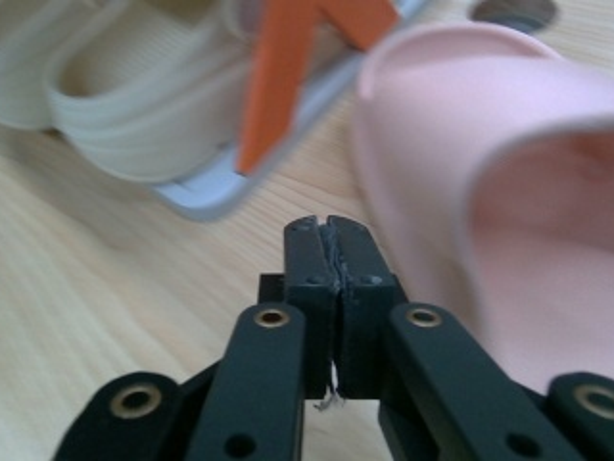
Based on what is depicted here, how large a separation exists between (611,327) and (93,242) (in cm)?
23.2

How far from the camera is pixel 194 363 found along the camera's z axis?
0.568 ft

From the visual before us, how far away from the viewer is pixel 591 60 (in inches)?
9.04

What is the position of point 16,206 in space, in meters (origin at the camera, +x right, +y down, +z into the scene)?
(-0.177, -0.015, 0.244)

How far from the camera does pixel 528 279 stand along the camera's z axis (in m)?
0.166

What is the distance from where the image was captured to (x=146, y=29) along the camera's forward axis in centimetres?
22.9

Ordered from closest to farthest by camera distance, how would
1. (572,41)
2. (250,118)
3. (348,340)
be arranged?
(348,340) → (250,118) → (572,41)

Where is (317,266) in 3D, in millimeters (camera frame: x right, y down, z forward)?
(2, 7, 86)

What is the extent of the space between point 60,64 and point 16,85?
5.2 centimetres

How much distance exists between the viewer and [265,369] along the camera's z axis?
0.060 meters

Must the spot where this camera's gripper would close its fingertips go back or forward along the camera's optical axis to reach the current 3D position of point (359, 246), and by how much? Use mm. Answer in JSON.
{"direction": "back", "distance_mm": 18}

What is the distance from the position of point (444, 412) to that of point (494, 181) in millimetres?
159

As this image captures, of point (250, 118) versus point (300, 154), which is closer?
point (250, 118)

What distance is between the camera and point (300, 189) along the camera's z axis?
21.4 centimetres

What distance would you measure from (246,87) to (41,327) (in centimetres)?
15.5

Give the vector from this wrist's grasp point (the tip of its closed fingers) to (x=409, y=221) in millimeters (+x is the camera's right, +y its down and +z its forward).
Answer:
(38, -12, 58)

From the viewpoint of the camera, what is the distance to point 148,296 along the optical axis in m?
0.195

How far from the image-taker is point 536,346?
144 mm

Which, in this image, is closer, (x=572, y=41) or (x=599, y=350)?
(x=599, y=350)

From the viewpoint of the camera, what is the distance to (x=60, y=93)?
191 millimetres

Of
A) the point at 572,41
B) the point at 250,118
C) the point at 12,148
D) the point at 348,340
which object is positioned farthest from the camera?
the point at 12,148

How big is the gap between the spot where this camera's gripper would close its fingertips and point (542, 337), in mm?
90

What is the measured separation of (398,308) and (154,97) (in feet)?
0.498

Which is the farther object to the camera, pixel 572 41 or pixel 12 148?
pixel 12 148

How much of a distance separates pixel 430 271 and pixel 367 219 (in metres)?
0.047

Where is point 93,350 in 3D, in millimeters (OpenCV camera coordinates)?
(-98, 55, 184)

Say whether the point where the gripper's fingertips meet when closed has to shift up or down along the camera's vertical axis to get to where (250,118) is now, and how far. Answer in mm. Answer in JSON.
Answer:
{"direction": "up", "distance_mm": 61}
